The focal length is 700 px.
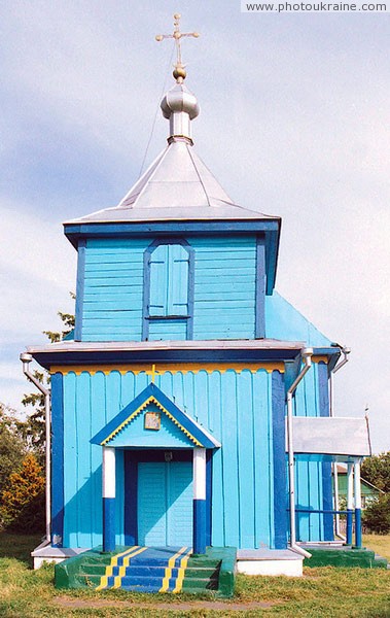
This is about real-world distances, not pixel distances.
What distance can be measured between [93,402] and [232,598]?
418 cm

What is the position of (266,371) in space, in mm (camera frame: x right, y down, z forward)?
(1185, 1039, 11641)

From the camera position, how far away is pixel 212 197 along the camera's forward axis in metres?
13.9

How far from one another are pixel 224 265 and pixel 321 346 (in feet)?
11.0

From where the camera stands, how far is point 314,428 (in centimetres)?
1298

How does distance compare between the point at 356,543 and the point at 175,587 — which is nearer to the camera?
the point at 175,587

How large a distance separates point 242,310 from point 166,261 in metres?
1.72

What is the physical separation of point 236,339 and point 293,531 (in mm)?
3357

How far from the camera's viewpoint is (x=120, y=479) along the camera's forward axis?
1180 cm

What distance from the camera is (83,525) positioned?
11.5 metres

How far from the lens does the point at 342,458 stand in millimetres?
12945

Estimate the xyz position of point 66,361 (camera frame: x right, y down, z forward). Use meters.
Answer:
(-2.20, 0.89, 11.94)

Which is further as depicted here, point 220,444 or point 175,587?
point 220,444

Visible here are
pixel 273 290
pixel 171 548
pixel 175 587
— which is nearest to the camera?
pixel 175 587

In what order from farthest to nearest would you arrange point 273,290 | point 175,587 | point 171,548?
point 273,290, point 171,548, point 175,587

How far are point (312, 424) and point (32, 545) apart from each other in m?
7.35

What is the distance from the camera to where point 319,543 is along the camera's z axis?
13578 millimetres

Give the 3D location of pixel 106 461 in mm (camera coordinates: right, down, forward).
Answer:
(-1363, 2354, 10742)

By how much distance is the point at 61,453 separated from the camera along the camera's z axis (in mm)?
11812

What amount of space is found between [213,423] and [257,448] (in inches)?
32.8

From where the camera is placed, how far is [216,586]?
941 cm

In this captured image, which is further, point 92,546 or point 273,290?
point 273,290

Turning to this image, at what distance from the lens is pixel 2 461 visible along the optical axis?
28.5 metres
